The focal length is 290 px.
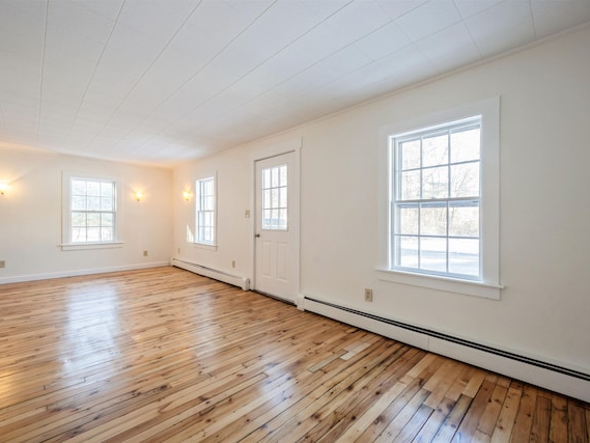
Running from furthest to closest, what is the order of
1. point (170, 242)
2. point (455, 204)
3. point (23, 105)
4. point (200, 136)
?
point (170, 242) > point (200, 136) > point (23, 105) > point (455, 204)

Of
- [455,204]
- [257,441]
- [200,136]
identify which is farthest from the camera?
[200,136]

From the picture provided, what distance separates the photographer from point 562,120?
1.99 meters

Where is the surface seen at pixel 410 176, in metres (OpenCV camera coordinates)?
(1.14, -0.44, 2.84)

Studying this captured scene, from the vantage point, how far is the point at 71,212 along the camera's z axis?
18.7 feet

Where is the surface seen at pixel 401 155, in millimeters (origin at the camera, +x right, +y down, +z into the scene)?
(1086, -675, 2918)

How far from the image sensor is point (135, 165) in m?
6.46

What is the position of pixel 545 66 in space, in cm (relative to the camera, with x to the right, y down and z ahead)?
(179, -110, 205)

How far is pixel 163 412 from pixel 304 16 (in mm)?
2585

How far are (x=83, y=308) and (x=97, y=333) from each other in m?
1.05

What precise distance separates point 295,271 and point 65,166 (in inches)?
199

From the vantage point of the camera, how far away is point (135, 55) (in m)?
2.20

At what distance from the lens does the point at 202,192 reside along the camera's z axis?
20.1 feet

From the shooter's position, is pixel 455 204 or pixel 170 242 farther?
pixel 170 242

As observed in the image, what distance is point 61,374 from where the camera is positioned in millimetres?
2187

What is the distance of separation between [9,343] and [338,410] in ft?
10.1

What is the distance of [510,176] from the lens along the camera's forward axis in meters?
2.19

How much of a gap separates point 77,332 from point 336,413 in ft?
9.09

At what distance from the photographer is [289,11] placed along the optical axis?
1733mm

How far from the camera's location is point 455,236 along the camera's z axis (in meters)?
2.53

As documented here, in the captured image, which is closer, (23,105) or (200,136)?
(23,105)

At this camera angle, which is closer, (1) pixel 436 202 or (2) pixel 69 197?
(1) pixel 436 202

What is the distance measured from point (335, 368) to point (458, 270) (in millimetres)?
1353
